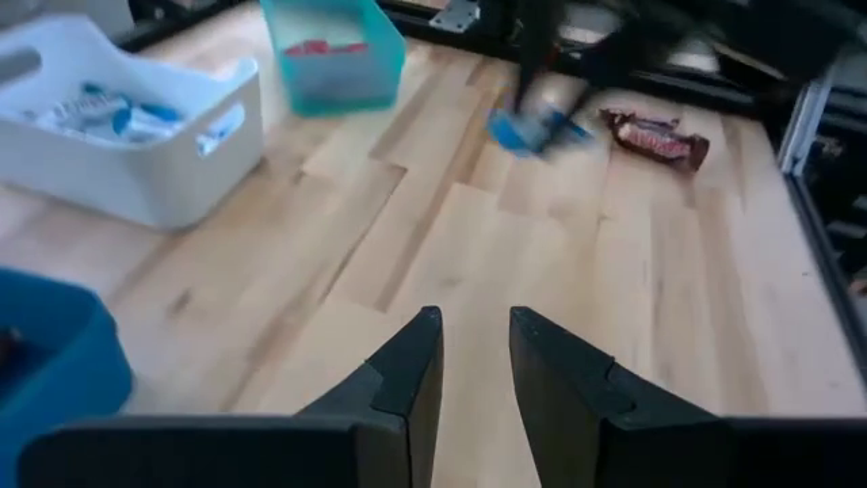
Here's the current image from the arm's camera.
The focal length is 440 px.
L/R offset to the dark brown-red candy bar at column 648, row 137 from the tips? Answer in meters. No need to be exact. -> right: 0.21 m
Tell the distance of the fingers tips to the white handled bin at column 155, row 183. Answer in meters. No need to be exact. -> ~0.27 m
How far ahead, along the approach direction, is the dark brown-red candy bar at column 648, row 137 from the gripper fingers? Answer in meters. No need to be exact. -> ~0.37 m
